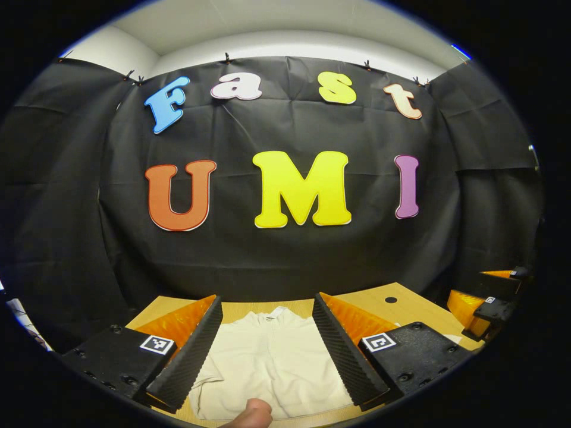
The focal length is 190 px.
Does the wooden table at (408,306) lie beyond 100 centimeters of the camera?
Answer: No.
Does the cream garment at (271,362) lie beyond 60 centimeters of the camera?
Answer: No.
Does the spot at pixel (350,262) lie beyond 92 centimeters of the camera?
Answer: No.
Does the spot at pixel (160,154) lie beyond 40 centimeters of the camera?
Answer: Yes.
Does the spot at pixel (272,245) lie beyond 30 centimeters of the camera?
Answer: Yes.
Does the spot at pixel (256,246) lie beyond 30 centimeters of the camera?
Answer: Yes.
